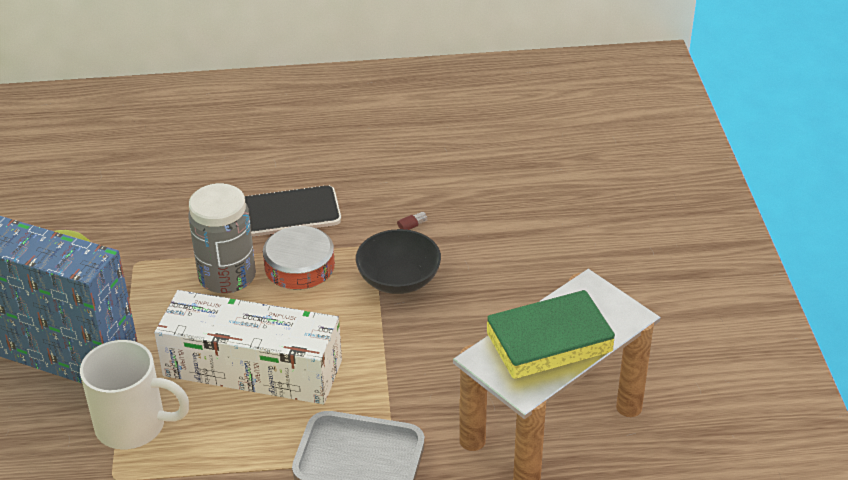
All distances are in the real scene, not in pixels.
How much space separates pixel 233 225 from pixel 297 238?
4.29 inches

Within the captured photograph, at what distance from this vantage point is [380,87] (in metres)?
1.972

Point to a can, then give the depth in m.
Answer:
[298, 257], 1.647 m

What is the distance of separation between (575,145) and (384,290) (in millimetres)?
396

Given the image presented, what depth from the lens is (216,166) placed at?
183.9cm

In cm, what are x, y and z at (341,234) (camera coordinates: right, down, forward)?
(-10.3, -0.7, 173.3)

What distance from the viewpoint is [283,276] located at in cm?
163.9

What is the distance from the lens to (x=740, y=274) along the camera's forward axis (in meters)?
1.670

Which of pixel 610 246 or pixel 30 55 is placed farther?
pixel 30 55

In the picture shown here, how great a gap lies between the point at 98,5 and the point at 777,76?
1.760 metres

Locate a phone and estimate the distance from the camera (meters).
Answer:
[293, 209], 1.757 meters

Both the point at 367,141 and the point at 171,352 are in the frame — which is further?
the point at 367,141

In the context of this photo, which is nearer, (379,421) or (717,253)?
(379,421)

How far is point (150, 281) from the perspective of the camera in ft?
5.476

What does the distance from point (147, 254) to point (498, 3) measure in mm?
635

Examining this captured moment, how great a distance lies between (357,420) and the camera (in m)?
1.486

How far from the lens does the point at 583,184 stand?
180.3 centimetres

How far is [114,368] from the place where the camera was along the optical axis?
149.0 cm

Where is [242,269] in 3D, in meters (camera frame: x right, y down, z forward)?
(-0.214, 0.035, 1.631)
